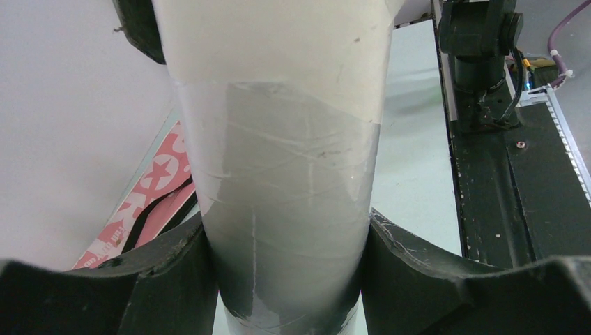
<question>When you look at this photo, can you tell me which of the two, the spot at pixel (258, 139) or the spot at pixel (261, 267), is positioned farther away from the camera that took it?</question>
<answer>spot at pixel (261, 267)</answer>
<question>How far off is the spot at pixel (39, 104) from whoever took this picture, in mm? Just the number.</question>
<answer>603</answer>
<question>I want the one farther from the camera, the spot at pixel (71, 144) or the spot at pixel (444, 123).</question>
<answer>spot at pixel (71, 144)</answer>
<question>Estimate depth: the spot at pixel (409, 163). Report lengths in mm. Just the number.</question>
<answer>441</answer>
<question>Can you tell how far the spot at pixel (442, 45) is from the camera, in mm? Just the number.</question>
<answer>395</answer>
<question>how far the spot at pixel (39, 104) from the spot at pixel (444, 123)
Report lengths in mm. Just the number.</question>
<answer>767</answer>
